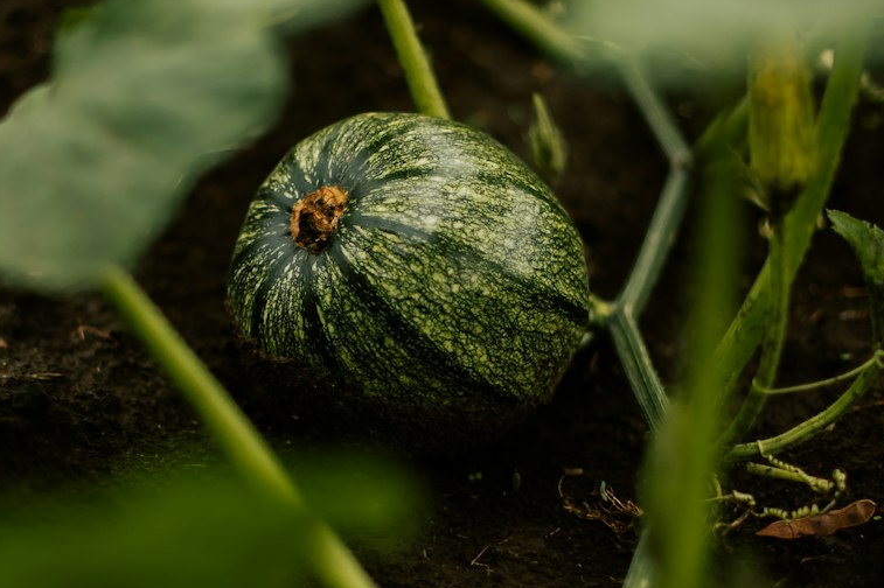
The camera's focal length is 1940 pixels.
How wide does the striped squash @ (x=411, y=268) measure? [cm] Round it. -> 16
I'd like to know which is nearer the camera: the green vine stem @ (x=282, y=491) or the striped squash @ (x=411, y=268). -> green vine stem
